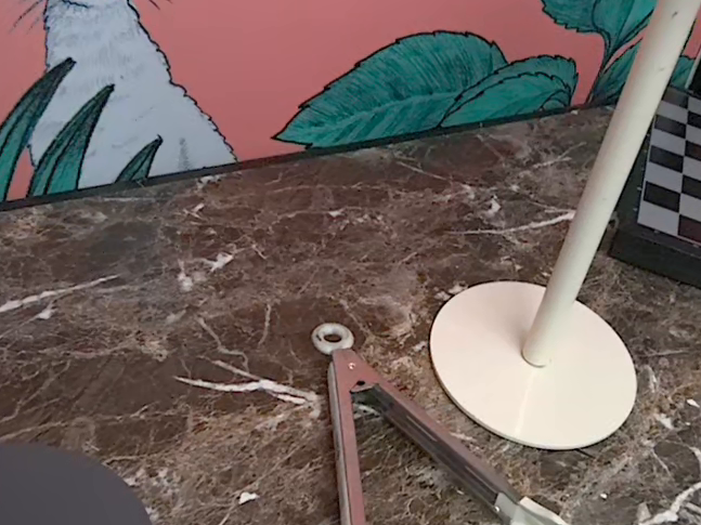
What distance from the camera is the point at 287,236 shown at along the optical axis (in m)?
0.54

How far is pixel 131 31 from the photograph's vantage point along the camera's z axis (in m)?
0.55

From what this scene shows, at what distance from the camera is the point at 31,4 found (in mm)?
513

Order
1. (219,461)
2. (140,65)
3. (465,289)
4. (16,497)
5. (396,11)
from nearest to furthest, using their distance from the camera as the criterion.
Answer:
(16,497)
(219,461)
(465,289)
(140,65)
(396,11)

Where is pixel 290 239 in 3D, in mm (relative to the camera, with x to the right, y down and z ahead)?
(-37, -12, 535)

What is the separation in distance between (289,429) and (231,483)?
0.04m

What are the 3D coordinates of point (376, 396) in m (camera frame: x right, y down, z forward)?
(0.016, 0.072, 0.414)

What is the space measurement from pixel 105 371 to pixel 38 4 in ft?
0.73

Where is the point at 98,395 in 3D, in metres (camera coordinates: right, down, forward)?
(-0.129, 0.069, 0.417)

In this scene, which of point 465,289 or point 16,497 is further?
point 465,289

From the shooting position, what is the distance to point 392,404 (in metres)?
0.41

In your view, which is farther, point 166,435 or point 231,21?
point 231,21

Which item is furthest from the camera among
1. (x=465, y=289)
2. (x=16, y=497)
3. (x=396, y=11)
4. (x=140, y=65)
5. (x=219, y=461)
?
(x=396, y=11)

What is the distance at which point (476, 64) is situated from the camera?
2.306 ft

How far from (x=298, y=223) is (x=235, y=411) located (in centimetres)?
16.8

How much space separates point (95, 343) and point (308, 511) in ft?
0.52

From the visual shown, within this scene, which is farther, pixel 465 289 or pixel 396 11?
pixel 396 11

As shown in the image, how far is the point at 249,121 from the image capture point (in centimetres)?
62.5

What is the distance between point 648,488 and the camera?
39.3cm

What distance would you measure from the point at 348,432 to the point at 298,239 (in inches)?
7.25

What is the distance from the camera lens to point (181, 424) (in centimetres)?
40.7

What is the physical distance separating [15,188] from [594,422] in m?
0.42

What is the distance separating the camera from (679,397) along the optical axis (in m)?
0.45
